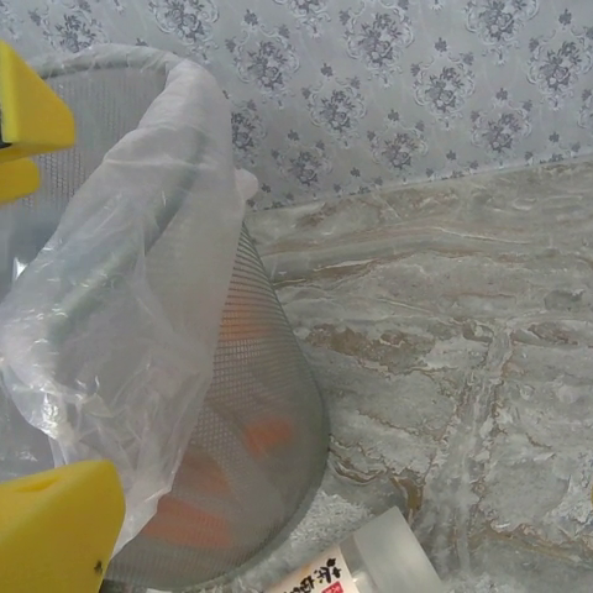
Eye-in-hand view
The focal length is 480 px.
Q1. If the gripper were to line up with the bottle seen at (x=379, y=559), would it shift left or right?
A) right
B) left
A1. A)

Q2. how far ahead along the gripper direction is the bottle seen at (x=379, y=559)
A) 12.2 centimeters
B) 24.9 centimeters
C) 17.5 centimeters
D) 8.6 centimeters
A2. A)

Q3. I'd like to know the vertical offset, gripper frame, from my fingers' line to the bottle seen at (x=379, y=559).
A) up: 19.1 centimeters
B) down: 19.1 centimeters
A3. B)

